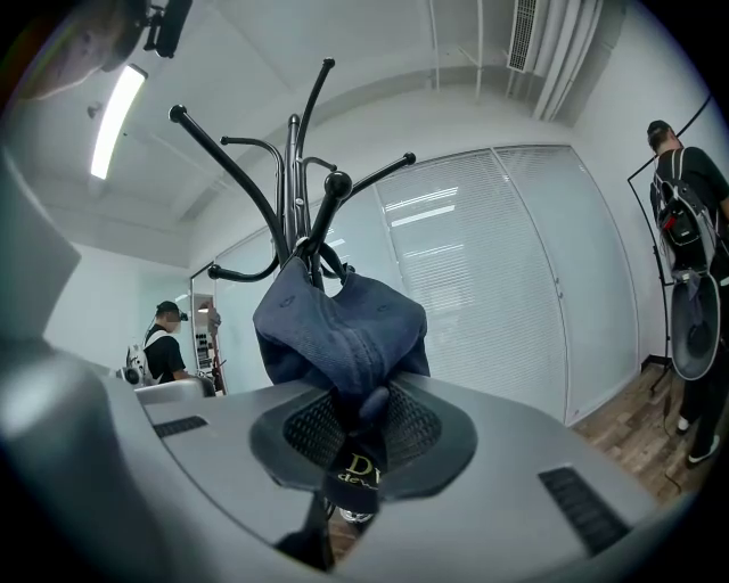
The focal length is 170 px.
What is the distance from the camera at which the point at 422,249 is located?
4.058ft

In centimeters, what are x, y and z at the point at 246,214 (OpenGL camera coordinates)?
(-140.5, 88.2, -169.7)

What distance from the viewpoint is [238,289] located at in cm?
162.5

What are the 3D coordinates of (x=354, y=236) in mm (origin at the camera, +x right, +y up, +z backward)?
(-91, 442, -1393)

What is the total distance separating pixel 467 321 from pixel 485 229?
705 mm

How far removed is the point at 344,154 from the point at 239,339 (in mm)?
2233

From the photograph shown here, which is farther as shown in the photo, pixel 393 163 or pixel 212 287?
pixel 212 287

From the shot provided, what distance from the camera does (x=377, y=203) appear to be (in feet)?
4.43

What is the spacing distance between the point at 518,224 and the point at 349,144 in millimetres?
1731

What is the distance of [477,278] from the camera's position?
1114 millimetres

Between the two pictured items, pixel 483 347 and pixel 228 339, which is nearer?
pixel 483 347

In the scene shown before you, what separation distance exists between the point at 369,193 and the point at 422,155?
591 millimetres

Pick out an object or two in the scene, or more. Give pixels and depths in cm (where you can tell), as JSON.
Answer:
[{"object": "label", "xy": [355, 473]}, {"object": "ball-ended peg", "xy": [337, 182], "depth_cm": 11.8}]

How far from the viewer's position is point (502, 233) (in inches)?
41.72

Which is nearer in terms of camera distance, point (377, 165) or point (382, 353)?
point (382, 353)

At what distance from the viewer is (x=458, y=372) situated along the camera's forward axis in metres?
1.11

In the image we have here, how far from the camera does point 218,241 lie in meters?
1.82

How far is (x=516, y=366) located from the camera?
982 mm
